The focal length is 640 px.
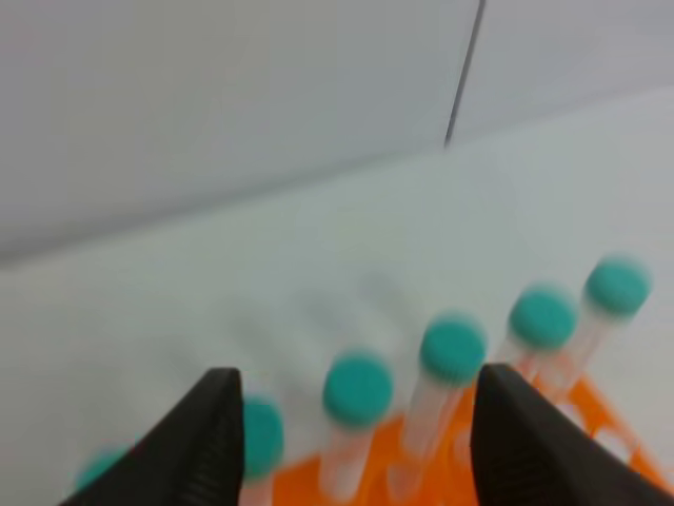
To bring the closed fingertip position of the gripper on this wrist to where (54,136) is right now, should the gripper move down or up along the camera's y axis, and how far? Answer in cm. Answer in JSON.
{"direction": "up", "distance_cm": 9.5}

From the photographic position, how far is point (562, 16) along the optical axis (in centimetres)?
50.2

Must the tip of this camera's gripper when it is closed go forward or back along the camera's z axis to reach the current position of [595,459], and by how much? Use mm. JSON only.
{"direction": "back", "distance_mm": 36}

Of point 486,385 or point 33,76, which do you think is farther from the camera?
point 33,76

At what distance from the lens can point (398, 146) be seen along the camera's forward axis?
0.502 meters

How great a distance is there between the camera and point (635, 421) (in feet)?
1.191

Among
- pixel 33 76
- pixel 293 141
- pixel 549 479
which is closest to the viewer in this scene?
pixel 549 479

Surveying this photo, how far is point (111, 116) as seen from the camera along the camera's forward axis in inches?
13.98

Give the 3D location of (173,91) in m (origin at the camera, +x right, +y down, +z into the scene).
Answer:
(-0.096, -0.094, 0.364)

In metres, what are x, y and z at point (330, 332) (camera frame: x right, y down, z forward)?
(-0.007, 0.046, 0.385)

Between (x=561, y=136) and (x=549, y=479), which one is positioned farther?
(x=561, y=136)

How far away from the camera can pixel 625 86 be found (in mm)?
618

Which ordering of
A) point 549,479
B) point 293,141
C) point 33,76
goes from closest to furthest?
point 549,479, point 33,76, point 293,141

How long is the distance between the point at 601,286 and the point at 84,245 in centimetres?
30.2

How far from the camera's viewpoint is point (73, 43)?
0.317m

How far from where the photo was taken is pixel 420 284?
1.358ft

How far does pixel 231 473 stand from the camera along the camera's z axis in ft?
0.367

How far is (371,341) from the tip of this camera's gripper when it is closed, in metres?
0.257

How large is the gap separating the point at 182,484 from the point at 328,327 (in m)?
0.303

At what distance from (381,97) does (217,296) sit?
0.609ft

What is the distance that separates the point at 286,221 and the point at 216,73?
0.114m

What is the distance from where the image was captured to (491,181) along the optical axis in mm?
501

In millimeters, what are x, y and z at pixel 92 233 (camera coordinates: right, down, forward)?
(-157, -15, 405)

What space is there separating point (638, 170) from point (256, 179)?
32.1 cm

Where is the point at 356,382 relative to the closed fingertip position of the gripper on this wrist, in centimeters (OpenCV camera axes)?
(0.1, 0.9, 7.7)

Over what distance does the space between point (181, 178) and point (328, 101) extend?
0.110 metres
